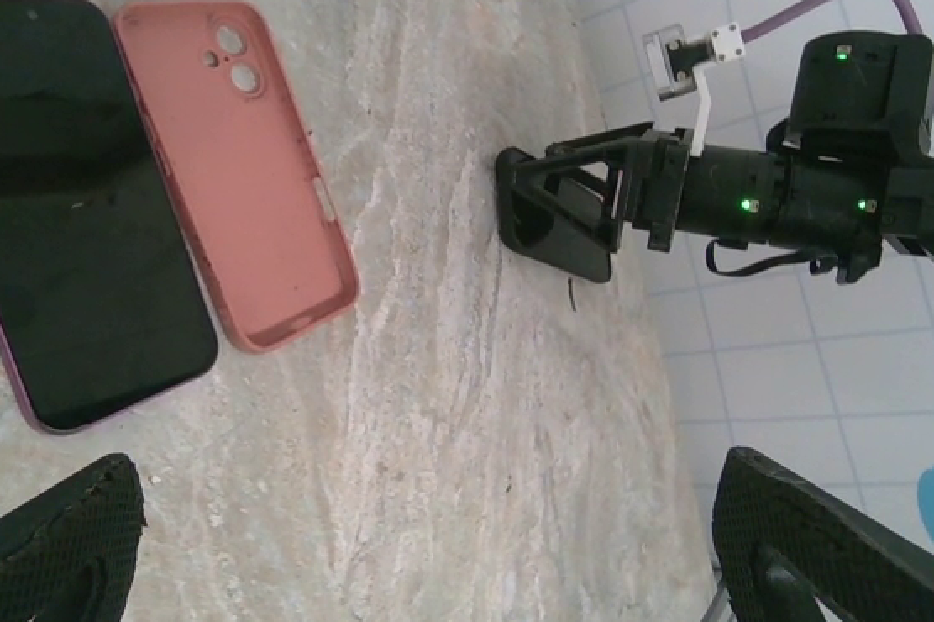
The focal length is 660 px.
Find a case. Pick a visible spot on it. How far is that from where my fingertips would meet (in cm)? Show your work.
Where the fingertips would meet: at (429, 487), depth ≈ 9.6 cm
Case: at (237, 173), depth ≈ 28.8 cm
Ahead = object depth − fingertip depth = 28.8 − 9.6 = 19.2 cm
Right of the fingertips ≈ -8.1 cm
Down from the fingertips ≈ -7.1 cm
Distance = √(ahead² + right² + down²) = √(19.2² + (-8.1)² + (-7.1)²) = 22.0 cm
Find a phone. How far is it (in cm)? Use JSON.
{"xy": [44, 207], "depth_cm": 21.7}
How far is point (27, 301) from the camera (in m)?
0.209
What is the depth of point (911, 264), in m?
0.538
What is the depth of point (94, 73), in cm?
23.8
